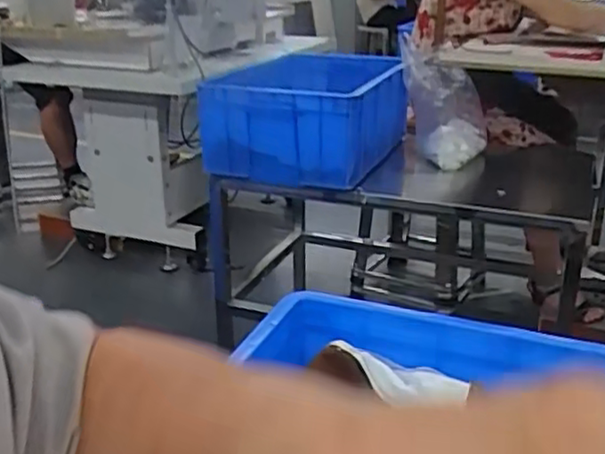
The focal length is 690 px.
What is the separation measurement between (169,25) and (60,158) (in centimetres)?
84.5

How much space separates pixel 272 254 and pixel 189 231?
279mm

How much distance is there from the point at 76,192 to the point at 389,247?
1096 millimetres

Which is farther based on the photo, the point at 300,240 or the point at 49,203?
the point at 49,203

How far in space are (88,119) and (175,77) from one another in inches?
20.62

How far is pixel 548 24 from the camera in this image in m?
1.493

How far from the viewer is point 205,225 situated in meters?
2.200

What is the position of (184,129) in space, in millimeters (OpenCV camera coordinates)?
(-431, -357, 2544)

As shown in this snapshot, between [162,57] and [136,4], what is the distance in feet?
1.110

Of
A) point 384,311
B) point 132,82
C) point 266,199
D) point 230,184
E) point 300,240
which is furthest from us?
point 266,199

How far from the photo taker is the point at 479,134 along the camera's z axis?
1540 mm

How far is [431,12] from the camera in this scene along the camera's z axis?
5.054ft

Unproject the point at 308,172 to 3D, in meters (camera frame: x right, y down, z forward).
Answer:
(0.011, -0.106, 1.335)

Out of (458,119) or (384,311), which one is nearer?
(384,311)

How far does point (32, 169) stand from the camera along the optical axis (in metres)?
2.512

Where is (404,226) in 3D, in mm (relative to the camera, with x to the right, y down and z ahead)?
(343, -2, 2317)

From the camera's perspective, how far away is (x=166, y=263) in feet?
7.747

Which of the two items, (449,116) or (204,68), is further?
(204,68)

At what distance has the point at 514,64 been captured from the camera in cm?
129.5

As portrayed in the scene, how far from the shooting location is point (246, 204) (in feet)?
9.177

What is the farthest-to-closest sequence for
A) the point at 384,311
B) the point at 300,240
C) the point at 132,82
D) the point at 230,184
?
the point at 300,240 > the point at 132,82 > the point at 230,184 > the point at 384,311

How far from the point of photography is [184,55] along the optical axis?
5.903 ft

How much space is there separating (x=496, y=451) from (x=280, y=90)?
112.3cm
